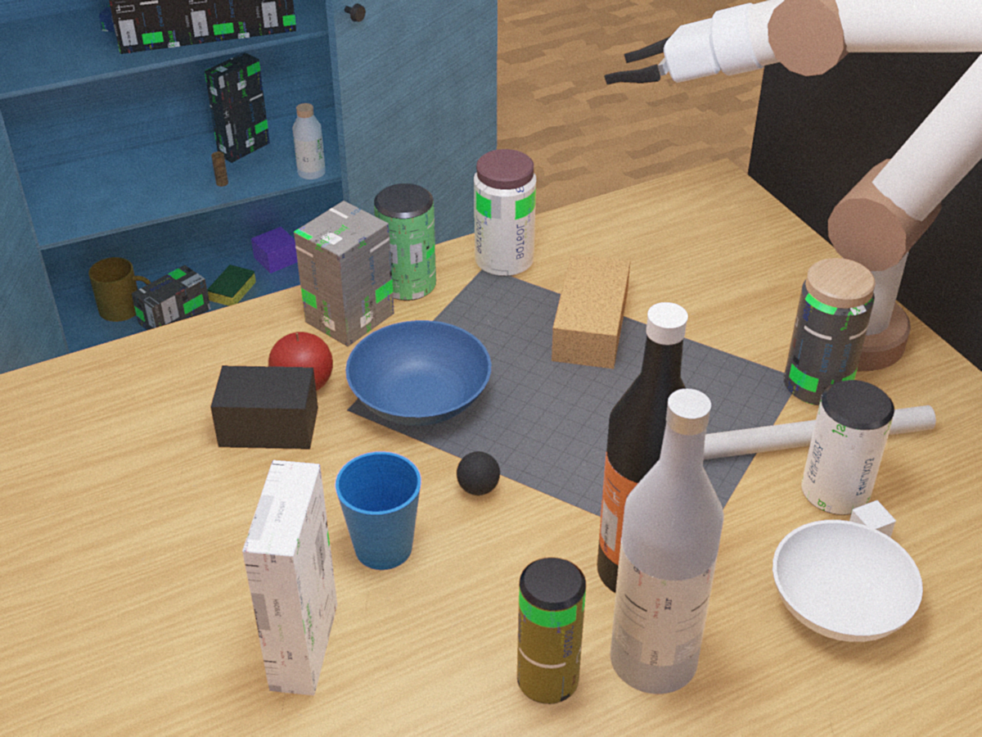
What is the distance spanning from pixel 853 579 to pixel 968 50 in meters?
0.49

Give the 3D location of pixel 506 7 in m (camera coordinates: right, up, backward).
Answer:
(0.044, 1.000, -3.598)

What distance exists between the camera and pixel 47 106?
236.5 centimetres

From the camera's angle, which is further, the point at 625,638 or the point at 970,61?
the point at 970,61

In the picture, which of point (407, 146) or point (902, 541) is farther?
point (407, 146)

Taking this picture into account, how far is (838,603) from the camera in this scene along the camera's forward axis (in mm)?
1161

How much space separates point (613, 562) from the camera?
1.15m

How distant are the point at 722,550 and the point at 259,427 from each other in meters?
0.47

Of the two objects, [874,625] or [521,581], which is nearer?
[521,581]

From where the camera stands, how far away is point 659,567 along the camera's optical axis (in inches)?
38.87

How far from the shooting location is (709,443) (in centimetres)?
128.3

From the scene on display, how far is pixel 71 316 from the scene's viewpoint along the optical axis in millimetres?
2578

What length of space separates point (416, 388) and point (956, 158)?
0.58 m

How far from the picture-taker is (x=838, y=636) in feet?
3.61

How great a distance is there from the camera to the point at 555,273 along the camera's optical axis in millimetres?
1528

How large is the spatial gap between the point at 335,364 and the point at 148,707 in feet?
1.47

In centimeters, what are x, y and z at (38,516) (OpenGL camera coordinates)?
(-43.4, -14.2, -124.4)
